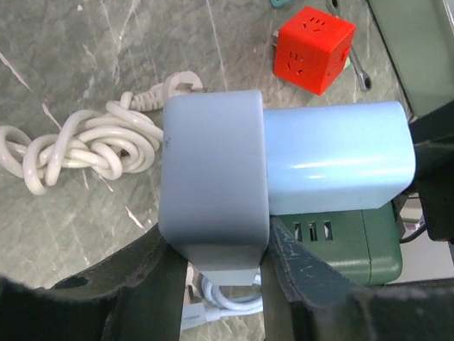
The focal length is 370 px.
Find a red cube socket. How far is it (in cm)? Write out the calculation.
Position in the image: (316, 34)
Opposite edges: (297, 84), (325, 13)
Apparent size = √((325 - 297)² + (84 - 13)²) = 76 px
True size ≈ 7.7 cm
Distance = focal length · true size / apparent size = 370 · 7.7 / 76 = 37.5 cm
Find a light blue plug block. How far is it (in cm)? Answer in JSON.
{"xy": [340, 149], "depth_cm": 11.1}
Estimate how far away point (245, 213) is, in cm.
9.9
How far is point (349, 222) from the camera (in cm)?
15.5
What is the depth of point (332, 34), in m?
0.367
